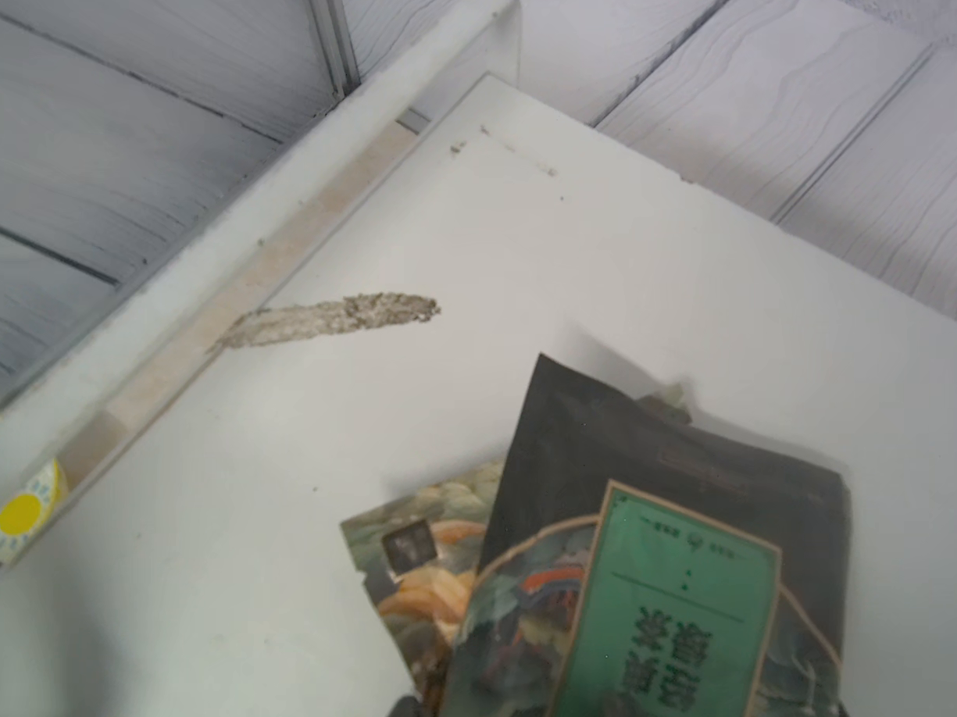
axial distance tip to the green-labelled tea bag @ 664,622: 0.6 centimeters
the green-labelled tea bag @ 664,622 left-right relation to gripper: right
